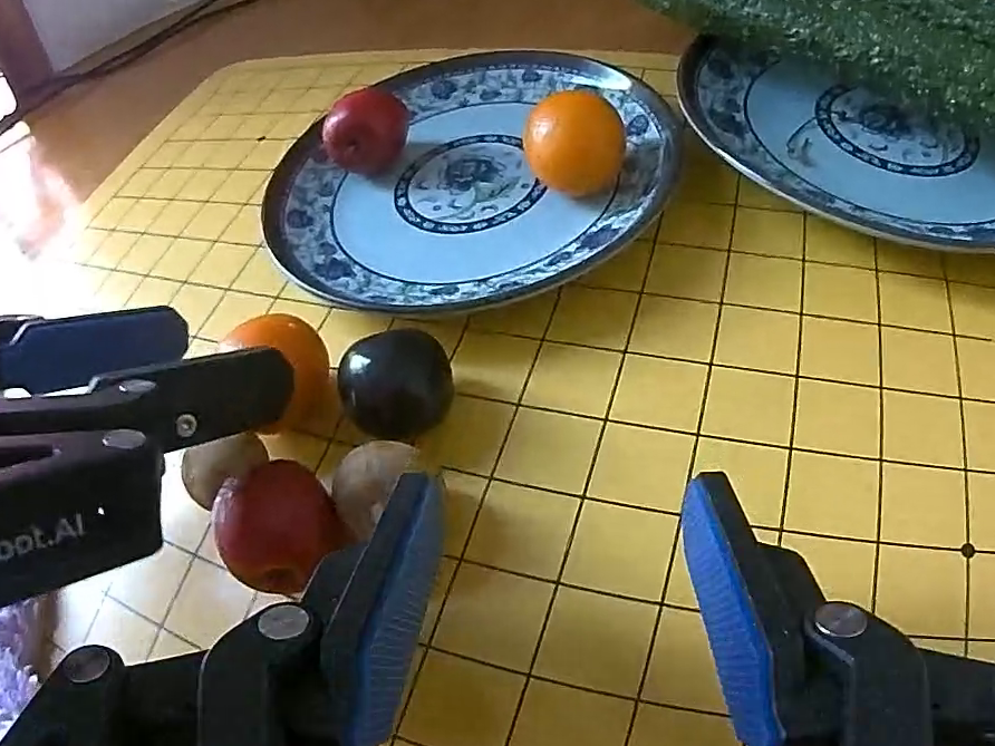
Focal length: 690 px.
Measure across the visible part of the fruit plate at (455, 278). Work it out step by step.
Physical size ≈ 14.7 cm
Edge pixels: (262, 232), (681, 133)
Size in pixels = √((681 − 262)² + (232 − 133)²) = 431 px
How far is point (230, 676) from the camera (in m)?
0.063
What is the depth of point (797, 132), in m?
0.239
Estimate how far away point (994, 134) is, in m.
0.193
